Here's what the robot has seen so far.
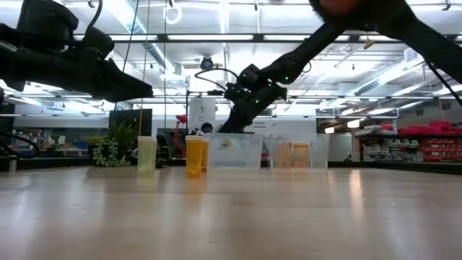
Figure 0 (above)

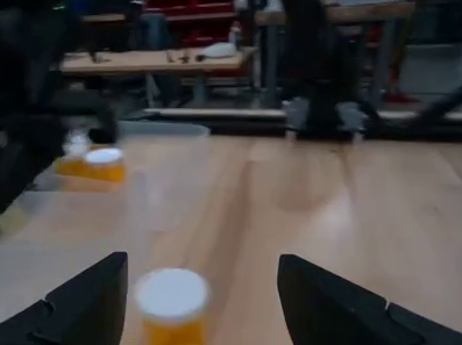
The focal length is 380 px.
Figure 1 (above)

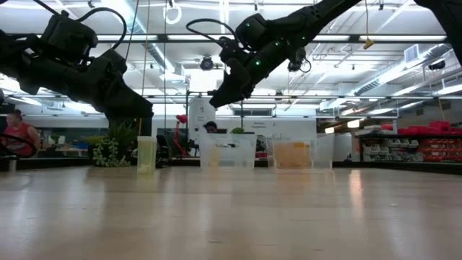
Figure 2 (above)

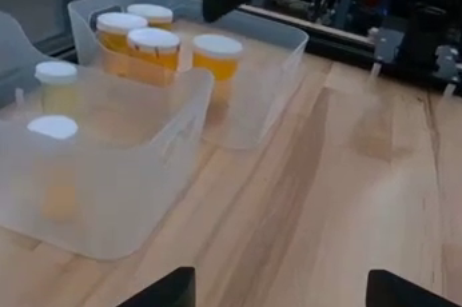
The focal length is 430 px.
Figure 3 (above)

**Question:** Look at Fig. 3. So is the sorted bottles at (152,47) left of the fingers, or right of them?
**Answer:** left

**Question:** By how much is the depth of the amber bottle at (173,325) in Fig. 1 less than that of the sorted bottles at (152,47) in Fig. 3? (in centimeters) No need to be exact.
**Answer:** 14 cm

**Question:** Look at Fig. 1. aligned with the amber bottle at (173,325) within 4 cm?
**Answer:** no

